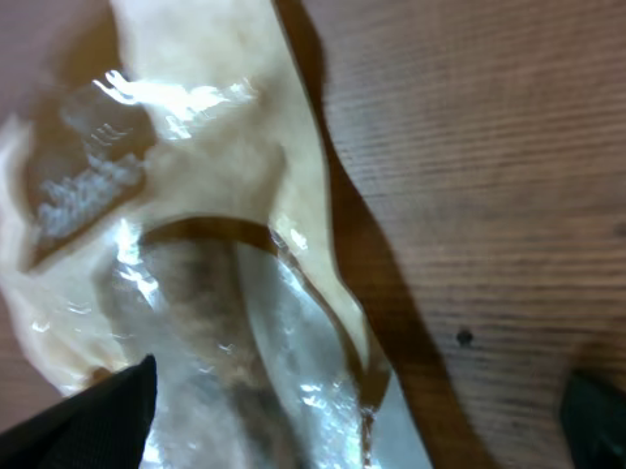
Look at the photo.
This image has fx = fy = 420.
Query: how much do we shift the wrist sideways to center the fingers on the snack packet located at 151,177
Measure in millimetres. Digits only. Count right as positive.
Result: -70
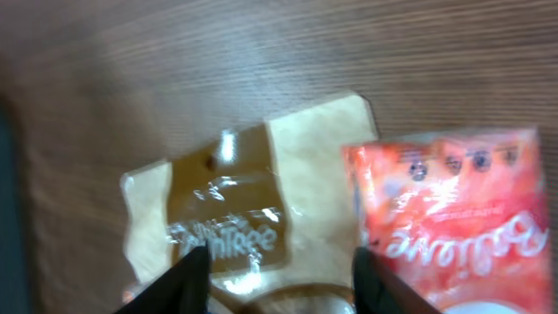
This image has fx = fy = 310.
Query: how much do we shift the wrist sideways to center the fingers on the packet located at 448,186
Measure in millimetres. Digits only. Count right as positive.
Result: 48
